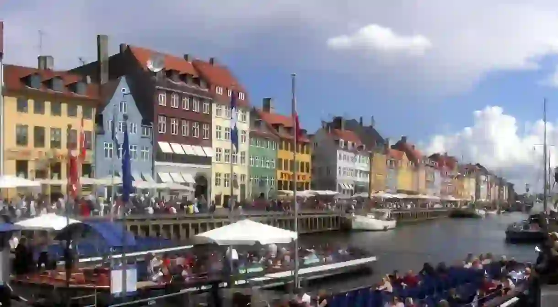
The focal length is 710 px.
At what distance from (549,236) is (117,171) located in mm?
24165

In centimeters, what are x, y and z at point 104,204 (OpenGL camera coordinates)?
(-595, -175, -2433)

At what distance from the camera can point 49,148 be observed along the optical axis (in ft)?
96.6

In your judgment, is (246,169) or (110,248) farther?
(246,169)

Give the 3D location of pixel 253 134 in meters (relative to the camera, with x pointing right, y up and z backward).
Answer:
(-1.57, 1.14, -43.44)

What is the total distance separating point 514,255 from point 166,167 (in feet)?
55.7

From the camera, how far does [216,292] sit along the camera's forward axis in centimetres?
939

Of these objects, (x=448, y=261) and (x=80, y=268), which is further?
(x=448, y=261)

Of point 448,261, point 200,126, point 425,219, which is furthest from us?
point 425,219

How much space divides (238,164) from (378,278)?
801 inches

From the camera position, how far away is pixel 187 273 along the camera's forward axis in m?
13.3

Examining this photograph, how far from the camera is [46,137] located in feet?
96.5

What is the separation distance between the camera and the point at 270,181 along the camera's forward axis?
45.1 metres

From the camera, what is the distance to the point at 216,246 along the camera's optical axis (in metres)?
16.4

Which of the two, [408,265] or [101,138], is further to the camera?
[101,138]

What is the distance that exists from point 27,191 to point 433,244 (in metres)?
21.2

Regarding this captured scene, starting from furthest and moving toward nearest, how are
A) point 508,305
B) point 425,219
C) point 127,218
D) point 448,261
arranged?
1. point 425,219
2. point 448,261
3. point 127,218
4. point 508,305

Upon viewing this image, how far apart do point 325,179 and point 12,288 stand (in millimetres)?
46347

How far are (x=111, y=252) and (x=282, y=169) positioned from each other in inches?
1272

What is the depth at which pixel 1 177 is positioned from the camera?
18.1 meters

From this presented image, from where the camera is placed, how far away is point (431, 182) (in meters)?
79.8

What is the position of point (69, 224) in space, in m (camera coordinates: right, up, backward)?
(-3.05, -1.04, -10.40)

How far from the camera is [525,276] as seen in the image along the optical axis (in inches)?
577
